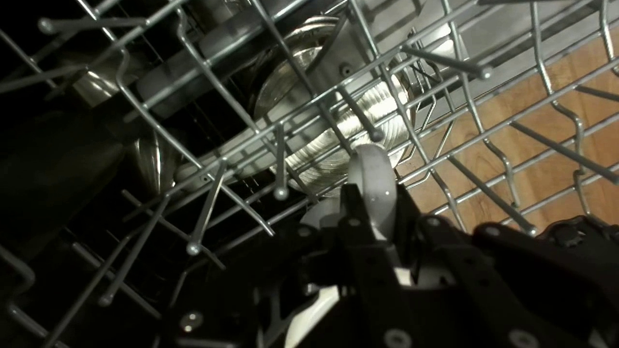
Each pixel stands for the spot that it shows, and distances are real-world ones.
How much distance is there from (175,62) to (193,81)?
0.044ft

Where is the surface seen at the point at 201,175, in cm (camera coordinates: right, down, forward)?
(-7.0, 0.0, 22.5)

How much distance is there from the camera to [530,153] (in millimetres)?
921

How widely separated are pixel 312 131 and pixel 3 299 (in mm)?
184

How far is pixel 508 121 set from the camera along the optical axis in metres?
0.24

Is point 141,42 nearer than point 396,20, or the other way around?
point 396,20

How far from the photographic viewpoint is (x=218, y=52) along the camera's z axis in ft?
0.60

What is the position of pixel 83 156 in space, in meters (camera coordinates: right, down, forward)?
(-0.117, -0.010, 0.183)

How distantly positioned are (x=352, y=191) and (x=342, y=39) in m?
0.12

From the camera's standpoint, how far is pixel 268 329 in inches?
3.96

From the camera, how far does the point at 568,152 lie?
189 mm

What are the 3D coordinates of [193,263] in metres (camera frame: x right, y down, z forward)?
(-0.090, 0.067, 0.269)

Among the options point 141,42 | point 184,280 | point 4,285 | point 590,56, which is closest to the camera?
point 4,285

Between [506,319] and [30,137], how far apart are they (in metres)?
0.20

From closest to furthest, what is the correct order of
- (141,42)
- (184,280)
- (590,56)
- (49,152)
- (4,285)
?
(4,285)
(49,152)
(184,280)
(141,42)
(590,56)

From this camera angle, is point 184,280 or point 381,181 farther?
point 184,280

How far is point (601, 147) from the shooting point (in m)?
0.92

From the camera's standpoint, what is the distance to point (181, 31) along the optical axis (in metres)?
0.18

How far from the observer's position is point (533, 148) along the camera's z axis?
0.92m

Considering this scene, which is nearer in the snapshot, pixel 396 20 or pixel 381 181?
pixel 381 181

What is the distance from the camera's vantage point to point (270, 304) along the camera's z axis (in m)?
0.10

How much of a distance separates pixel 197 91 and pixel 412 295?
15.7 centimetres

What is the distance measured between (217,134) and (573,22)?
612mm
